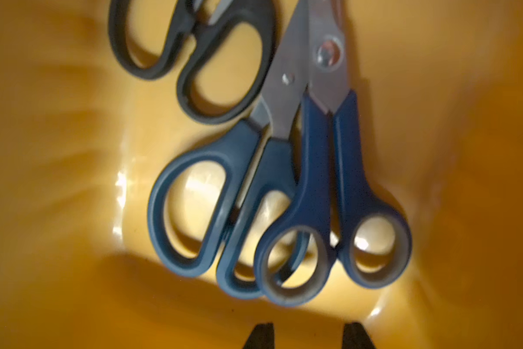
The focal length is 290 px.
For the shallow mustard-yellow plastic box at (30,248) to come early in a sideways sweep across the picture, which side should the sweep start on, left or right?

left

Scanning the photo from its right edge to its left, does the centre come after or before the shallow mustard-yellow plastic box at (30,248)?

before

